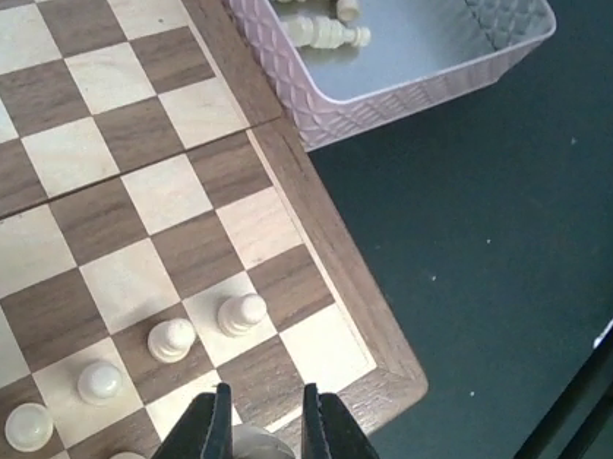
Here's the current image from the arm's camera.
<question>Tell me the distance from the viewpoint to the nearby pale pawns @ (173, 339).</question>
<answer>The nearby pale pawns @ (173, 339) lies at roughly 196 millimeters from the camera.</answer>
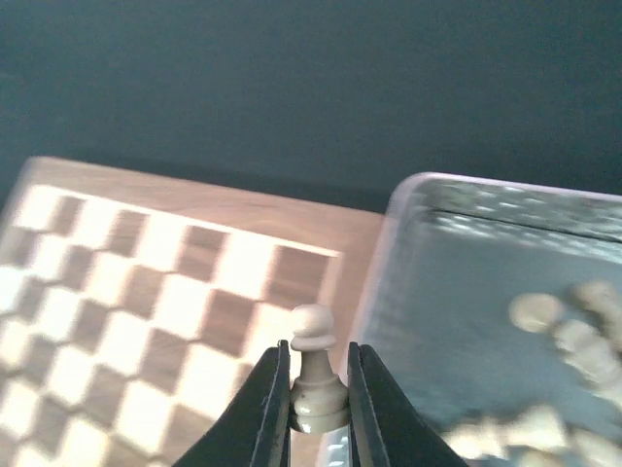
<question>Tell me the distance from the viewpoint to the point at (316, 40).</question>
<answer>The point at (316, 40) lies at roughly 253 millimeters from the camera.</answer>
